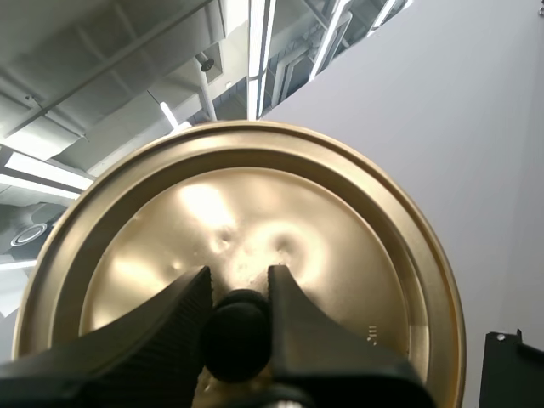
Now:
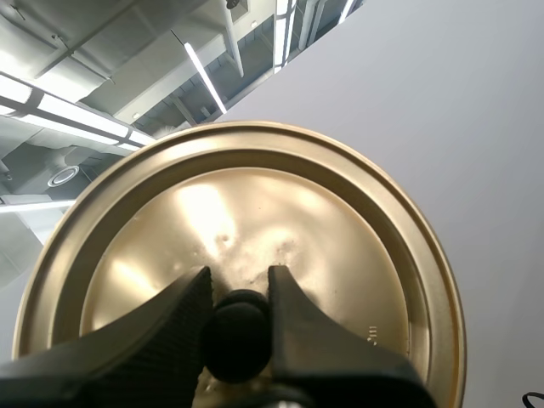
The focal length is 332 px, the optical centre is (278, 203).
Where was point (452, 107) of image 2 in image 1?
[412, 161]
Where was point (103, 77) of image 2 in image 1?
[77, 135]
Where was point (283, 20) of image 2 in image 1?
[255, 81]
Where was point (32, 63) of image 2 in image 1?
[3, 122]
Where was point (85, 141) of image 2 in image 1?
[55, 198]
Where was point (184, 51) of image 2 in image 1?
[160, 110]
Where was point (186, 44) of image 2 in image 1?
[162, 103]
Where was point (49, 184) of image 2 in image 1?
[12, 244]
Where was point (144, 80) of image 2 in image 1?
[119, 137]
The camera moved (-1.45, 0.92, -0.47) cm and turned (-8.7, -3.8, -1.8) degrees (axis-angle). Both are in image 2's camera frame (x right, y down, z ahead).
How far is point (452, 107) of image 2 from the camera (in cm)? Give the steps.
Same point in image 1: (412, 161)
Lens distortion: small
Corrected for the turn = (412, 161) rotated by (8.7, 3.8, 1.8) degrees = (445, 111)
Disparity in x = 445 − 452 = -7 px, too small to triangulate
Estimated depth ≈ 48.6 cm
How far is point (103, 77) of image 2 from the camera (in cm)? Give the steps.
Same point in image 1: (77, 135)
Lens distortion: small
Corrected for the turn = (77, 135) rotated by (8.7, 3.8, 1.8) degrees = (101, 78)
Disparity in x = 101 − 103 = -2 px, too small to triangulate
Estimated depth ≈ 221.3 cm
